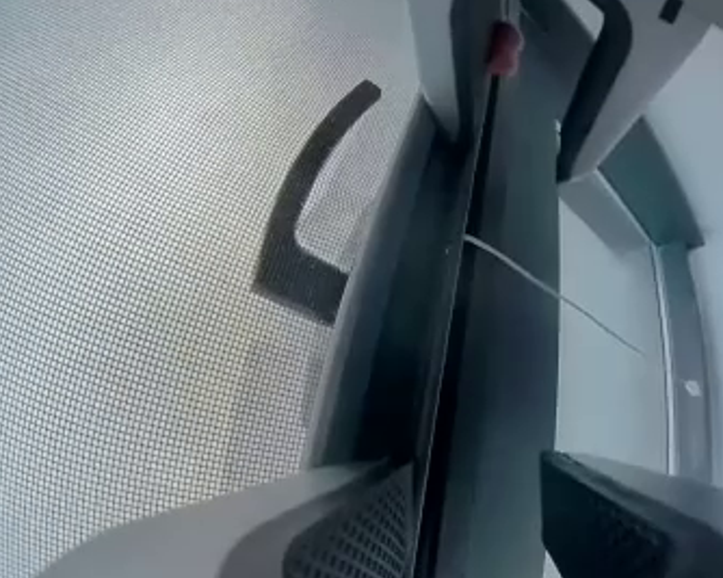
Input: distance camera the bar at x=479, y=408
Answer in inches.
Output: Looks like 4.2 inches.
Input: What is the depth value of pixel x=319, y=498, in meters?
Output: Pixel x=319, y=498 sits about 0.062 meters away.
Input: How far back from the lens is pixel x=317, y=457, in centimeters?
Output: About 8.9 centimeters.
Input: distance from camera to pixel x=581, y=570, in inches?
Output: Around 2.0 inches.
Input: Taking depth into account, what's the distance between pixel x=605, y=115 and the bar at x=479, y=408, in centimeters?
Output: Around 13.0 centimeters.
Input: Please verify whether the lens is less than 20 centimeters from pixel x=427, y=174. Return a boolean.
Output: true
